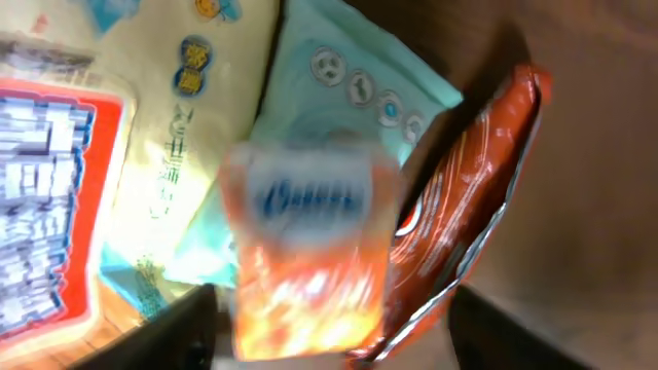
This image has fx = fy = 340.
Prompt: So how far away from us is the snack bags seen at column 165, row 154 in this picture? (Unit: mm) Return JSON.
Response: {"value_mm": 112}

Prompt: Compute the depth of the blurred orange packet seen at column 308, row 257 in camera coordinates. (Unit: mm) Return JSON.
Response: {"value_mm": 98}

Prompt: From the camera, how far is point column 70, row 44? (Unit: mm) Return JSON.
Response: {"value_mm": 84}

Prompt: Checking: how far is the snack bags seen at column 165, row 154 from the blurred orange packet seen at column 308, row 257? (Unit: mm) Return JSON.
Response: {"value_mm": 60}

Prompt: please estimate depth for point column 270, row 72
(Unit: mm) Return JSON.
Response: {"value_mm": 123}

